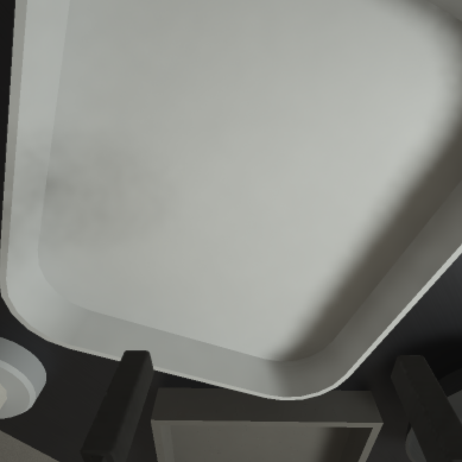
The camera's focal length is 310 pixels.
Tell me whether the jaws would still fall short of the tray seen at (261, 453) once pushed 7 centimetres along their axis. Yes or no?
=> Yes
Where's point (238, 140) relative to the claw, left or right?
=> Left
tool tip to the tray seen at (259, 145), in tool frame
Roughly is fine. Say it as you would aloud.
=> Left by zero centimetres; up by five centimetres; forward by eleven centimetres
